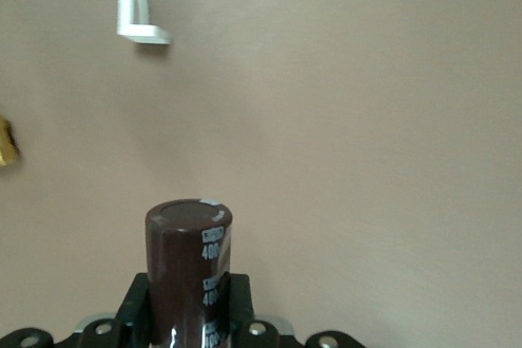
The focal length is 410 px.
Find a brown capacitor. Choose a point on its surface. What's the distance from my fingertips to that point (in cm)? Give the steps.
Where the fingertips would meet: pixel (190, 311), depth ~ 16.4 cm
Brown capacitor: pixel (189, 291), depth ~ 13.0 cm
Forward = object depth - fingertip depth = 13.0 - 16.4 = -3.4 cm
Right of the fingertips ~ 0.2 cm
Down from the fingertips ~ -2.0 cm
Distance = sqrt(forward**2 + right**2 + down**2) = sqrt((-3.4)**2 + 0.2**2 + (-2.0)**2) = 3.9 cm
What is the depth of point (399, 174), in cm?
26.8
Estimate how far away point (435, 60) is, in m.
0.262
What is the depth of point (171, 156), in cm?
29.0
